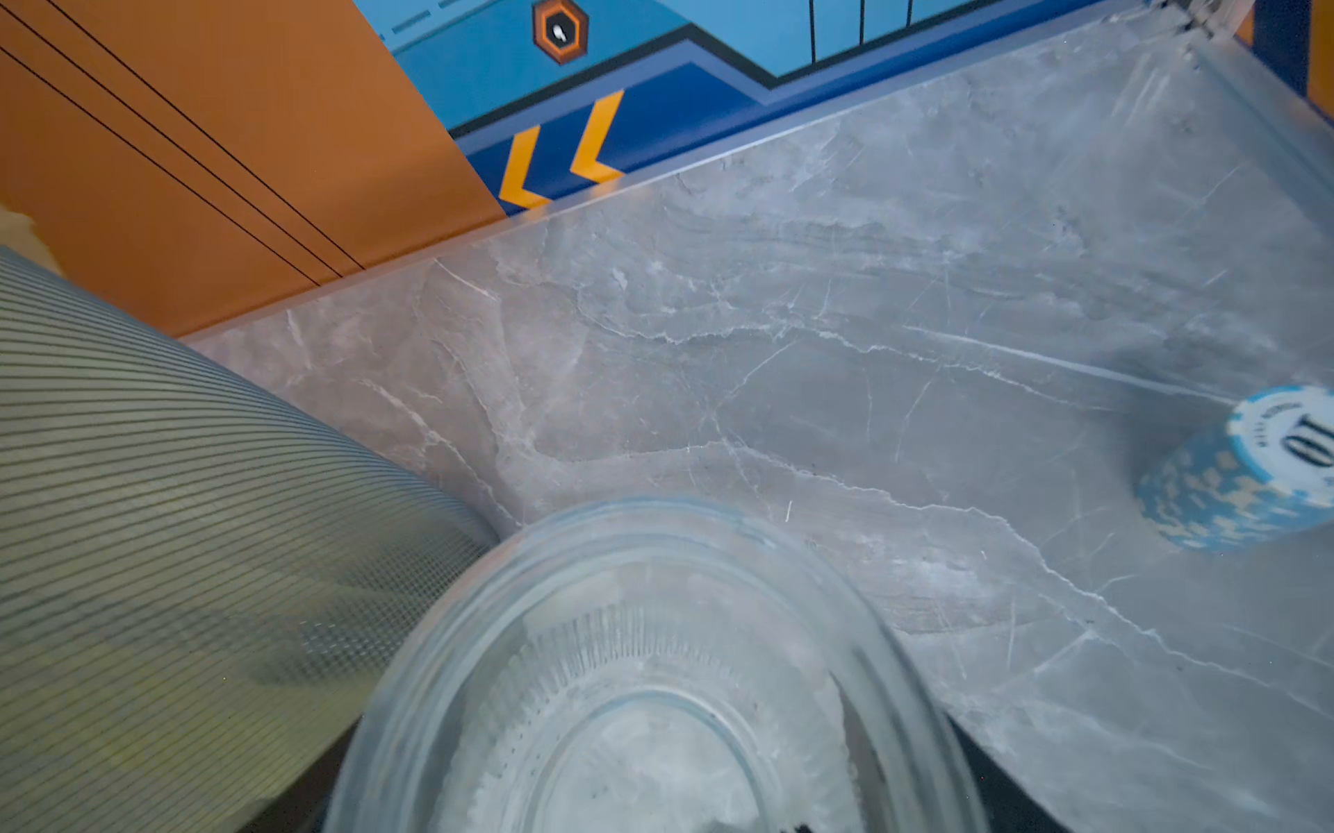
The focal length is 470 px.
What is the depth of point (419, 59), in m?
0.38
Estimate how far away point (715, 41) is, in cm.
37.8
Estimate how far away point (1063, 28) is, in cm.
34.3
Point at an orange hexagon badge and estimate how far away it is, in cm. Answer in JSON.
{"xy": [572, 39], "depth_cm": 37.2}
